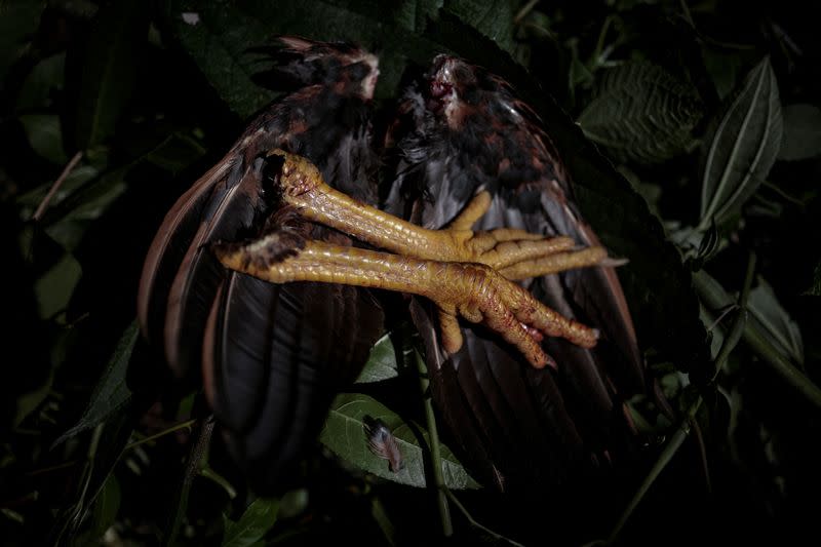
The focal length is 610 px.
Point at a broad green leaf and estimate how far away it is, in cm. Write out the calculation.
Location: (741, 146)
Opposite edges: (704, 226), (768, 57)
Size in the image = sqrt((768 - 704)^2 + (226 - 57)^2) = 181 px
Actual size ≈ 7.7 cm
Distance = focal length * actual size / size in the image = 610 * 7.7 / 181 = 26.0 cm
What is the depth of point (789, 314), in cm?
28.9
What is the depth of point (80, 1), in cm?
25.2
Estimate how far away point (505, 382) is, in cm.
24.0
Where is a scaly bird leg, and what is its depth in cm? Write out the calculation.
Location: (415, 278)
Opposite edges: (214, 247), (596, 334)
Size in the image = sqrt((596 - 214)^2 + (334 - 247)^2) = 392 px
Actual size ≈ 14.5 cm
Distance = focal length * actual size / size in the image = 610 * 14.5 / 392 = 22.6 cm
